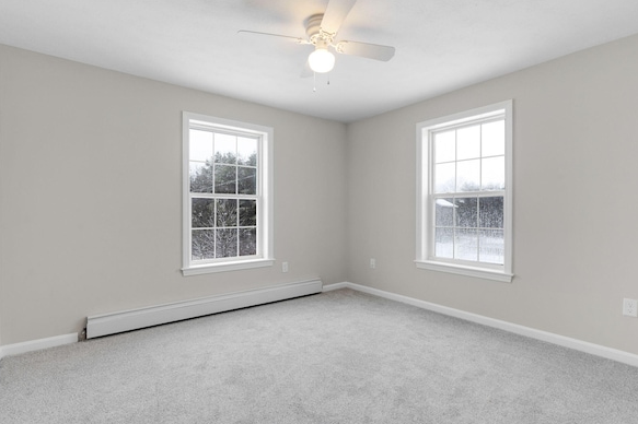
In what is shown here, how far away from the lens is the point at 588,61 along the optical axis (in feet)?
9.05

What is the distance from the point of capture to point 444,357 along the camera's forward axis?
2.67 meters

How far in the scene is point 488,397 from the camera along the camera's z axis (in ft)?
6.88

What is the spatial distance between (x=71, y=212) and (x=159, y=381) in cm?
175

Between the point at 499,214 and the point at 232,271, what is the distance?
9.69 feet

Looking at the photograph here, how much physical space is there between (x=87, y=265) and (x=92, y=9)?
2077mm

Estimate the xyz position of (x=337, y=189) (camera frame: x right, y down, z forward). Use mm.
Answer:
(274, -322, 5062)

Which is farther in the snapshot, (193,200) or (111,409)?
(193,200)

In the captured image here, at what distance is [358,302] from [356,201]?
1441mm

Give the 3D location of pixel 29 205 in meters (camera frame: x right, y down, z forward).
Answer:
(-2.36, -0.05, 2.94)

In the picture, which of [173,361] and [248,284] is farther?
[248,284]

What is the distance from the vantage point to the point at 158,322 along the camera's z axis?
3.47 metres

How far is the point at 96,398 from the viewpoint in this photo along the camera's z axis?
215 centimetres

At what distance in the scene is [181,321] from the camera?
11.9 ft

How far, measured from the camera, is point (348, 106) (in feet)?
14.2

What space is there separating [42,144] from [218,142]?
63.4 inches

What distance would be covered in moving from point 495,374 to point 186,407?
6.65ft

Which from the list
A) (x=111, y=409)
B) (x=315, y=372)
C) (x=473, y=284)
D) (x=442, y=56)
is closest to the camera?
(x=111, y=409)

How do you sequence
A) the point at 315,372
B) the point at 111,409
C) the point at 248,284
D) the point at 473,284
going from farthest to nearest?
the point at 248,284, the point at 473,284, the point at 315,372, the point at 111,409

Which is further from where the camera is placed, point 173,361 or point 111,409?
point 173,361

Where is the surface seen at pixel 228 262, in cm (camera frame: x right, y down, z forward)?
(-105, 59, 409)

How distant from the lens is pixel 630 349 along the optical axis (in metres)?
2.53

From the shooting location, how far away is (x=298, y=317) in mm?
3735
